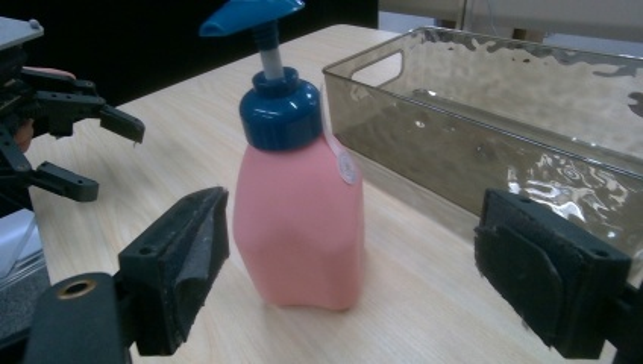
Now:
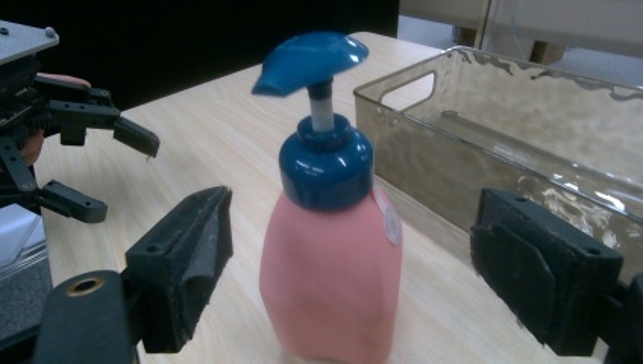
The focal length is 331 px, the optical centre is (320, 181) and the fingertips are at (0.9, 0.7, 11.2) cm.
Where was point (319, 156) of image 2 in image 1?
[273, 101]
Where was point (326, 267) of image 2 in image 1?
[287, 204]
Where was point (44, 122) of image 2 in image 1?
[33, 111]
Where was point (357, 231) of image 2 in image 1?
[311, 169]
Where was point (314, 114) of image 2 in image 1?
[265, 64]
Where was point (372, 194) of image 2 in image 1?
[324, 138]
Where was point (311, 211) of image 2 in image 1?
[270, 153]
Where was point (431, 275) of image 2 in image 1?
[399, 230]
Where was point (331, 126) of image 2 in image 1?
[281, 75]
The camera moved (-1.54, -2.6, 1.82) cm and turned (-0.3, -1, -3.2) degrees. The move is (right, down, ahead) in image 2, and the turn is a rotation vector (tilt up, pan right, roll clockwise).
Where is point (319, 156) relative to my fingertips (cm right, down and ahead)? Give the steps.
In image 1: (273, 101)
Lens distortion: small
Corrected for the turn = (273, 101) rotated by (0.3, 1, 3.2) degrees = (283, 97)
Shift in y = 97 - 156 = -59 px
Pixels from centre = 97 - 181 = -84 px
Depth = (focal length * move down - pixels from centre * move ahead) / shift = (331 * (-2.6) - (-84) * 1.82) / (-59) = (-860.6 - (-152.88)) / (-59) = -707.72 / (-59) = 12.0 cm
Right of the camera = (x - centre x) * depth / focal length = (319 - 320) * 12.0 / 331 = 0.0 cm
Down from the camera = (y - centre y) * depth / focal length = (156 - 181) * 12.0 / 331 = -0.9 cm
Offset = (right, down, depth) - fingertips = (0.0, -0.9, 12.0) - (0.9, 0.7, 11.2) = (-0.9, -1.6, 0.8) cm
Between the fingers? maybe
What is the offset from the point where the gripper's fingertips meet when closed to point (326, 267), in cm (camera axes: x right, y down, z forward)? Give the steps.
In image 1: (287, 204)
Lens distortion: small
Corrected for the turn = (287, 204) rotated by (0.3, 1, 3.2) degrees = (292, 201)
Shift in y = 201 - 267 = -66 px
Pixels from centre = 201 - 181 = 20 px
Depth = (focal length * move down - pixels from centre * move ahead) / shift = (331 * (-2.6) - 20 * 1.82) / (-66) = (-860.6 - 36.4) / (-66) = -897 / (-66) = 13.6 cm
Right of the camera = (x - centre x) * depth / focal length = (326 - 320) * 13.6 / 331 = 0.2 cm
Down from the camera = (y - centre y) * depth / focal length = (267 - 181) * 13.6 / 331 = 3.5 cm
Offset = (right, down, depth) - fingertips = (0.2, 3.5, 13.6) - (0.9, 0.7, 11.2) = (-0.7, 2.8, 2.4) cm
Between the fingers? no
